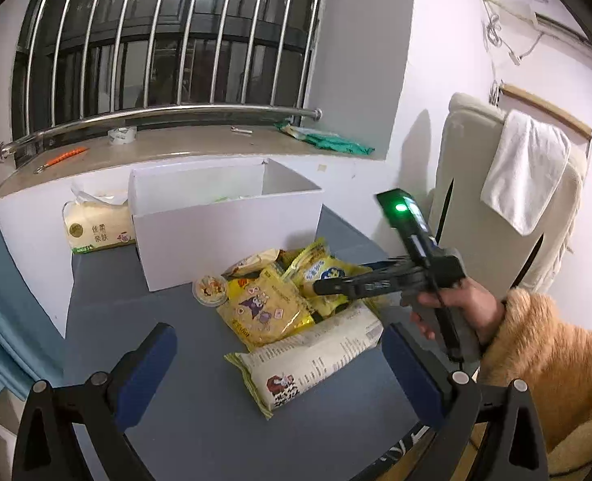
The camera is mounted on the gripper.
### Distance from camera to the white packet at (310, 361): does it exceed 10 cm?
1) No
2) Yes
2

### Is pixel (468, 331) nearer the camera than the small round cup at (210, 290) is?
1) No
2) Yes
2

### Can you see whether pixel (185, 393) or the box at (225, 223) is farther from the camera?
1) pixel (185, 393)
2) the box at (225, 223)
2

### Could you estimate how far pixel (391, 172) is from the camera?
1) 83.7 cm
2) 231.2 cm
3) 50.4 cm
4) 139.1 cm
1

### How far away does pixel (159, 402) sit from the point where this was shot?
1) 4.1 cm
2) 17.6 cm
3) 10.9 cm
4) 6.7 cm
2

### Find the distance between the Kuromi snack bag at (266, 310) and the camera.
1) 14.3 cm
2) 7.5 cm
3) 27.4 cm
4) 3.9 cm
3

